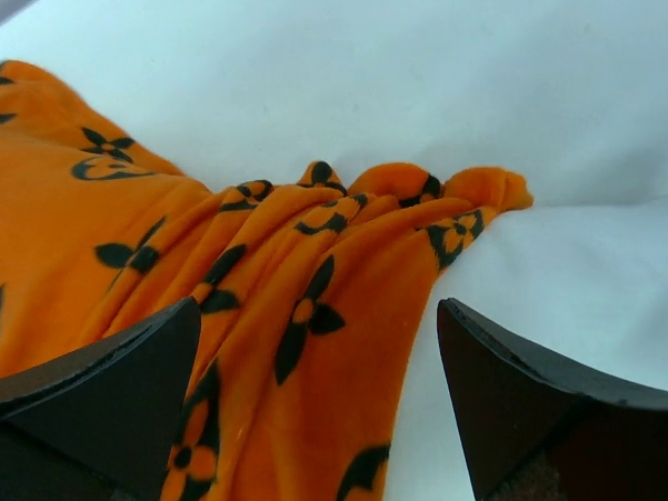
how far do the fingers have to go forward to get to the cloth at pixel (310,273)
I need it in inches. About 1.6 in.
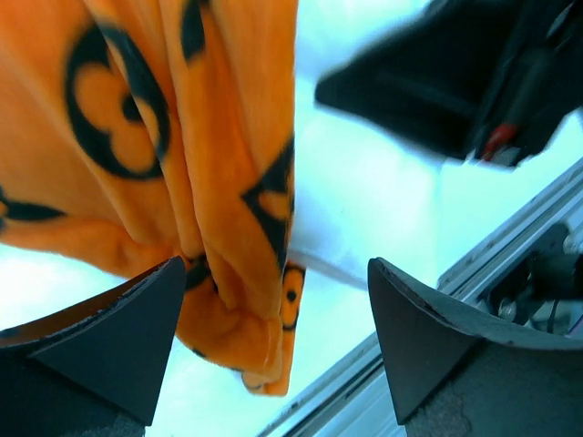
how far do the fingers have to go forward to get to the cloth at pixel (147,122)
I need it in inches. About 2.0 in.
